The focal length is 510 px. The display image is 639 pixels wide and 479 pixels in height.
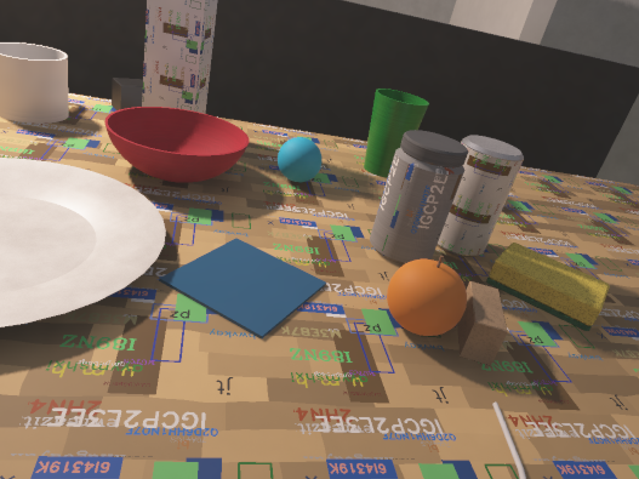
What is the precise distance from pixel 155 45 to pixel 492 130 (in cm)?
74.8

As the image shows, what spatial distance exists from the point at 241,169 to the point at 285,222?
14.3 centimetres

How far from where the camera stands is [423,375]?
0.381m

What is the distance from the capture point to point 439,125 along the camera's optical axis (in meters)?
1.090

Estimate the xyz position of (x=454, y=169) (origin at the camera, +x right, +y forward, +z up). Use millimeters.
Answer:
(126, 480, 66)

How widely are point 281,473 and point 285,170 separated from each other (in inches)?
16.31

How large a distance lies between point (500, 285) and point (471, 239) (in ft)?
0.204

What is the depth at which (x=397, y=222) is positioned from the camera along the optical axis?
19.81 inches

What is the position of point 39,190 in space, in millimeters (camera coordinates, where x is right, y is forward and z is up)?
(-267, 483, 46)

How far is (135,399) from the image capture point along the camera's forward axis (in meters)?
0.304

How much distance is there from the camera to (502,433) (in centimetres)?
34.6

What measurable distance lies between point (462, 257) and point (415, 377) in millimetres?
228

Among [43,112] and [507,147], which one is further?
[43,112]

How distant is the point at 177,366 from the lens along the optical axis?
1.098ft

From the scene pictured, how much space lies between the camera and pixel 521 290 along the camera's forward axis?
0.510 meters

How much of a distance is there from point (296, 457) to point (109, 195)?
12.68 inches

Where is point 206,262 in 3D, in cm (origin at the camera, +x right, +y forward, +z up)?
(-9.9, 44.5, -2.0)

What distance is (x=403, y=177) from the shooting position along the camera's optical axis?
0.487 meters

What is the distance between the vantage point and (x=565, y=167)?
1193 mm
